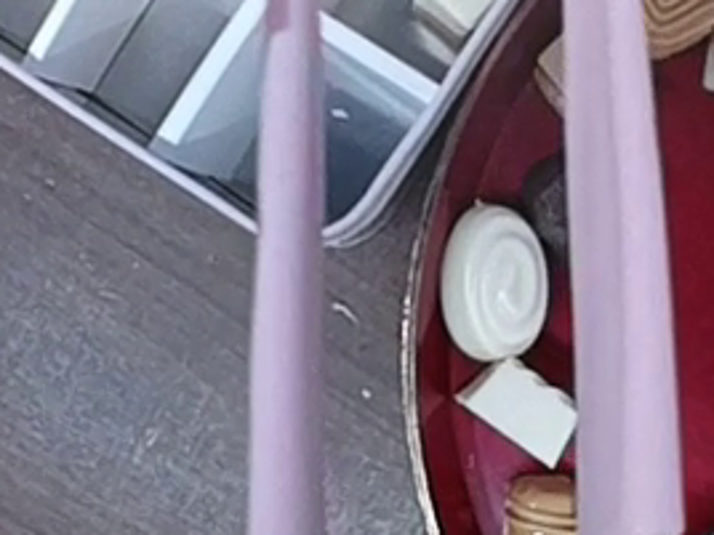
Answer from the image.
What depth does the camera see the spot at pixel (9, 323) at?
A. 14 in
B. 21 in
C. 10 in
C.
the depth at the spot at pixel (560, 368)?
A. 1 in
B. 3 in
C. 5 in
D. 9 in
D.
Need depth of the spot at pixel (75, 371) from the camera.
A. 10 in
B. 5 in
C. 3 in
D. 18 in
A.
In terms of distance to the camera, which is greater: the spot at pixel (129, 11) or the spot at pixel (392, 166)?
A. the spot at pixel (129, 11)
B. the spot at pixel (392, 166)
A.
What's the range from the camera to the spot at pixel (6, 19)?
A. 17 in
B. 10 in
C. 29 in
B.
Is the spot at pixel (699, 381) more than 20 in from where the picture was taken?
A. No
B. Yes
A.
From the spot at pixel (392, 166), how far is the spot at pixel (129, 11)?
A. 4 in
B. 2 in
A.
